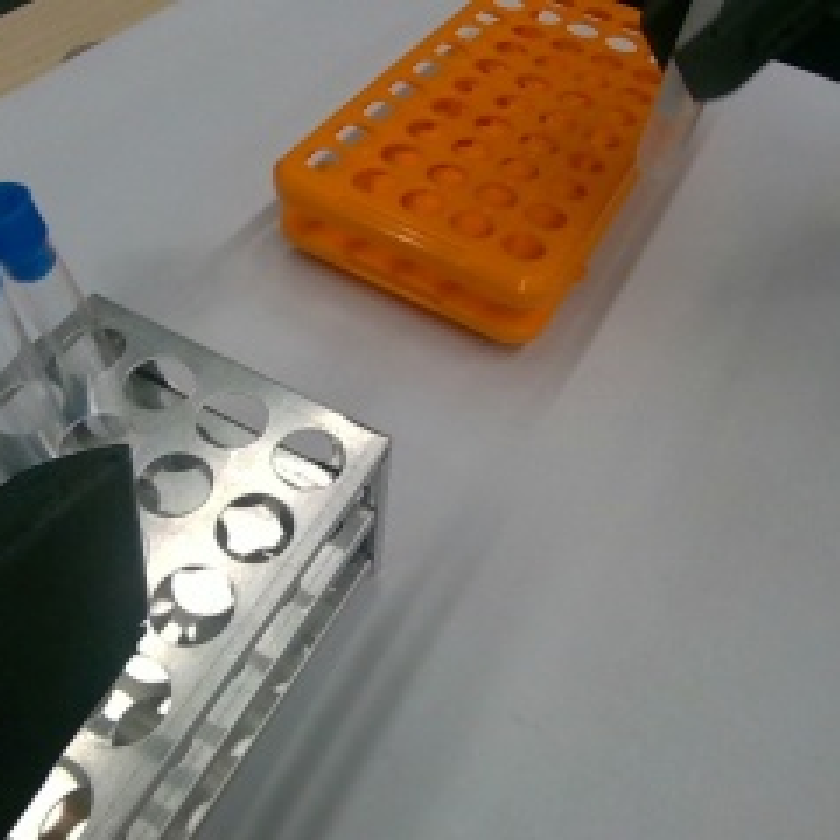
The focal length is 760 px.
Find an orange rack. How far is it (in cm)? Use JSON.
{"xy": [456, 183], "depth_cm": 31.5}
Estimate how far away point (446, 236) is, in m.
0.291
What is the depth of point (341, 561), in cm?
21.4
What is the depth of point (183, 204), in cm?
35.7
